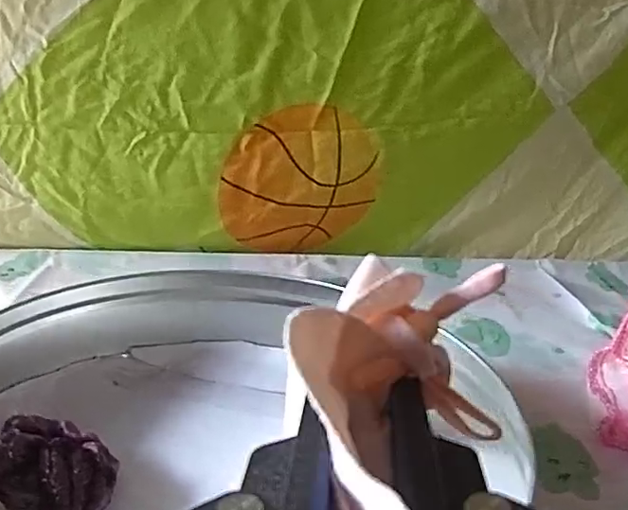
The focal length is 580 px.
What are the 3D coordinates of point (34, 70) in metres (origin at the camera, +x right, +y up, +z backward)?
(-0.248, 0.160, -0.449)

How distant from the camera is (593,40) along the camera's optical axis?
48.9cm

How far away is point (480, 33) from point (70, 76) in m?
0.36

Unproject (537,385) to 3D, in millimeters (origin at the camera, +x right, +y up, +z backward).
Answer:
(147, -88, -358)

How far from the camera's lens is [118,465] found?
9.72 inches

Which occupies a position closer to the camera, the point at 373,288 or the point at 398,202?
the point at 373,288

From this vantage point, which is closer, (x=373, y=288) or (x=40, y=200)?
(x=373, y=288)

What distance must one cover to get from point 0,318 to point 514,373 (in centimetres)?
32.5

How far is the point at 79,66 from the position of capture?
454 mm

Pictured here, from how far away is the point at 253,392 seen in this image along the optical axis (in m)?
0.33

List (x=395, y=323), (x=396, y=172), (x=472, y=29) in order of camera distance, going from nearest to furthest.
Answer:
(x=395, y=323) → (x=472, y=29) → (x=396, y=172)

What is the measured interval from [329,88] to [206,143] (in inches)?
4.56

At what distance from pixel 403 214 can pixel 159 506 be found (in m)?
0.39

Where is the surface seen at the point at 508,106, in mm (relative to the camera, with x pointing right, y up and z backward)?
(181, 140, -510)

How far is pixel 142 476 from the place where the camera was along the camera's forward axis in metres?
0.26

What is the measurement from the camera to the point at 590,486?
10.20 inches

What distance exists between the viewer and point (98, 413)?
0.30m

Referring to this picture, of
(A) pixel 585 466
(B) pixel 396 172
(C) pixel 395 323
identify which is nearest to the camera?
(C) pixel 395 323

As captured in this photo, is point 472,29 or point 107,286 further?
point 472,29

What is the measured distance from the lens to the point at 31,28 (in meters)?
0.44

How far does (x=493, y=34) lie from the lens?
1.570 feet

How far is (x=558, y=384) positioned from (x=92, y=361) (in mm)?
300

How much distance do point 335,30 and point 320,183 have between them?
0.14m
